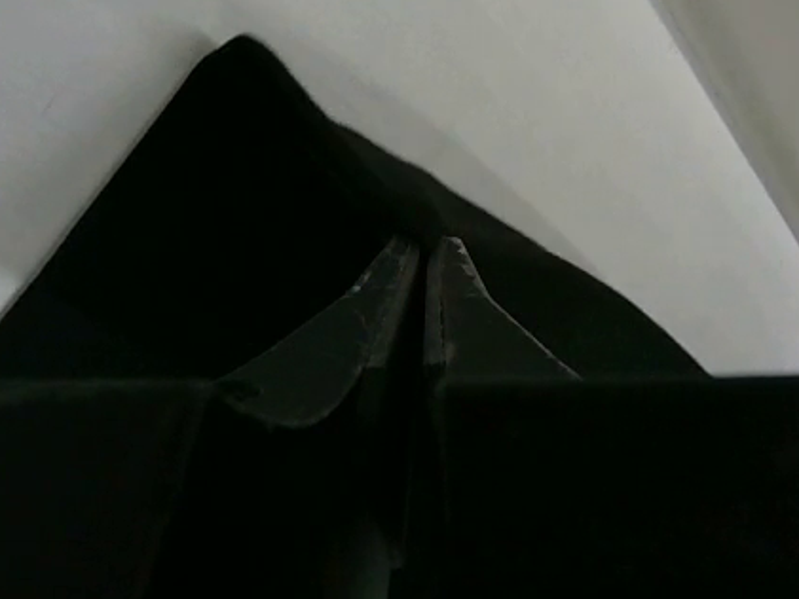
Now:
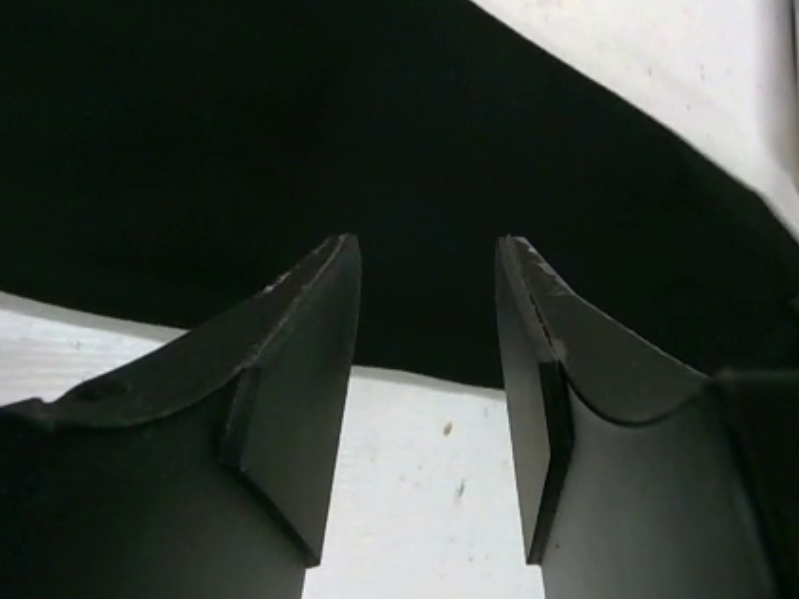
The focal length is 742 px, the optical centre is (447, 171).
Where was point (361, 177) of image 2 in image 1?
out of view
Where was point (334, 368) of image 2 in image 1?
on the gripper
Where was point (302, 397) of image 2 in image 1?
on the gripper
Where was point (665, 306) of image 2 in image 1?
out of view
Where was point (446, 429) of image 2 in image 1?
out of view
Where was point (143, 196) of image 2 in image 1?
out of view
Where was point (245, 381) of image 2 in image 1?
on the gripper
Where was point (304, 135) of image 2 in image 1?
out of view
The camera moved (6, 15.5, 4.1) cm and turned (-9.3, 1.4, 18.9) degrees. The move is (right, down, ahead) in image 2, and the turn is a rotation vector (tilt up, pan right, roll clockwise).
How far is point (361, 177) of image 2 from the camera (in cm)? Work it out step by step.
Same point in image 1: out of view, so can't triangulate
Depth by eye ≈ 28.0 cm
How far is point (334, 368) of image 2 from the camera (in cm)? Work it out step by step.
Same point in image 1: it moves with the camera, so can't triangulate
Depth by eye ≈ 12.7 cm
